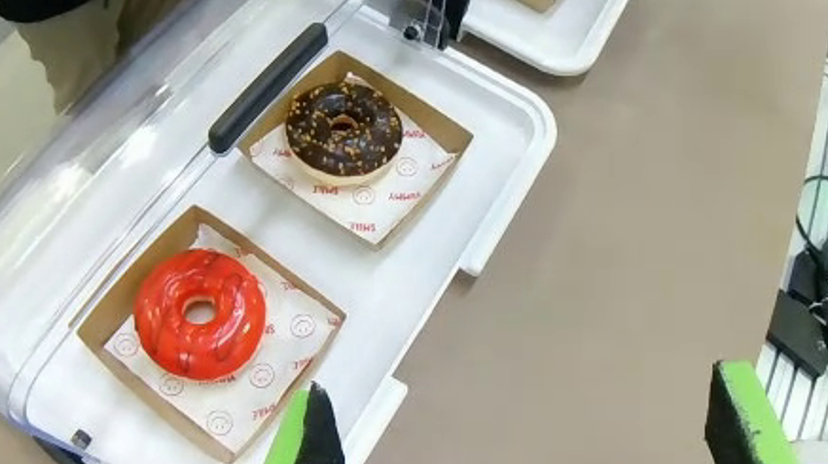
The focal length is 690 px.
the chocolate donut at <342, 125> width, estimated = 0.091 meters
